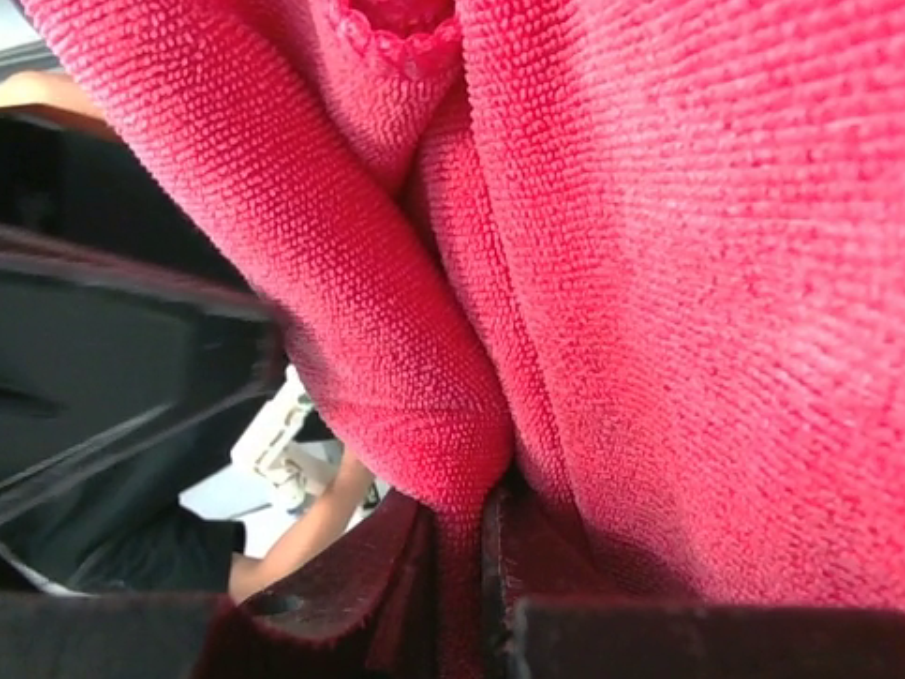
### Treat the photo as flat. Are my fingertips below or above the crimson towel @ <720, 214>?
below

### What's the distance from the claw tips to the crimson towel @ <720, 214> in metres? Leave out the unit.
0.089

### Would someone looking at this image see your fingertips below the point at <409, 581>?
no

